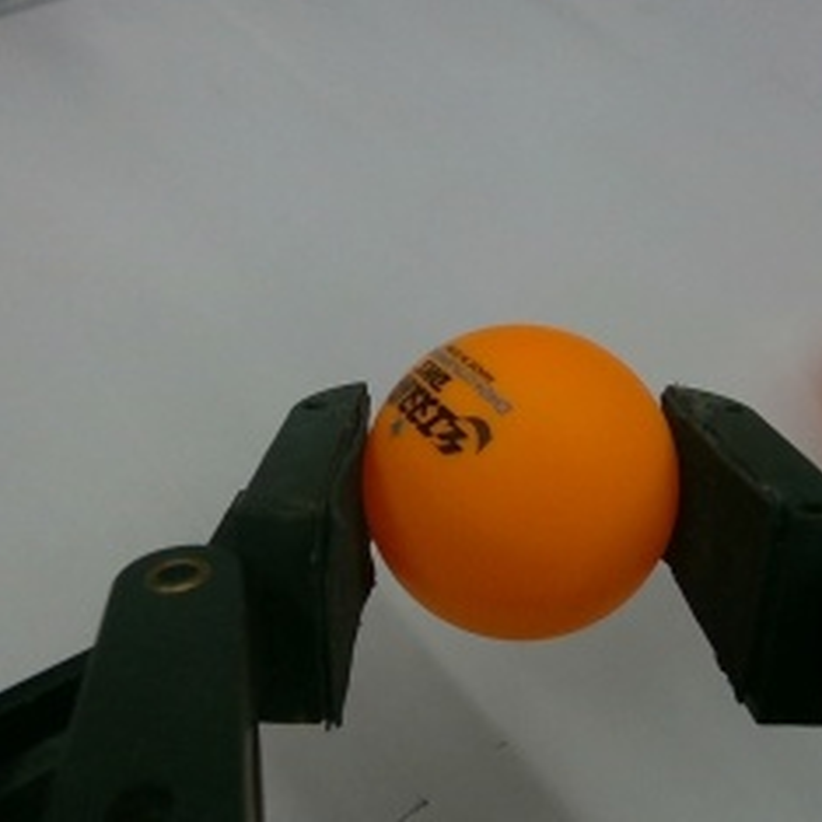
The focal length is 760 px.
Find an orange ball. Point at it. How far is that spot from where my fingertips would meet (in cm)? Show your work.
Where the fingertips would meet: pixel (513, 445), depth ≈ 11.2 cm
Orange ball: pixel (519, 463), depth ≈ 6.7 cm
Ahead = object depth − fingertip depth = 6.7 − 11.2 = -4.5 cm
Right of the fingertips ≈ -0.3 cm
Down from the fingertips ≈ -0.1 cm
Distance = √(ahead² + right² + down²) = √((-4.5)² + (-0.3)² + (-0.1)²) = 4.5 cm
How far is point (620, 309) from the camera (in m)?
0.203
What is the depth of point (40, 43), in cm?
23.5
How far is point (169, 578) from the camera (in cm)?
6.3
